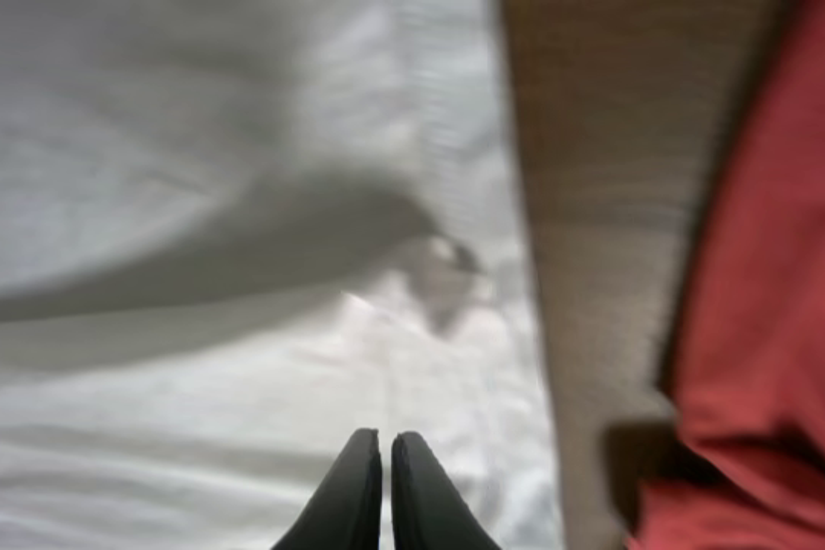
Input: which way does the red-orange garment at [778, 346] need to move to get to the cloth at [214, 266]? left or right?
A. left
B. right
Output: A
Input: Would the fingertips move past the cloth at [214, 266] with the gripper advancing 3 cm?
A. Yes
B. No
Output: B
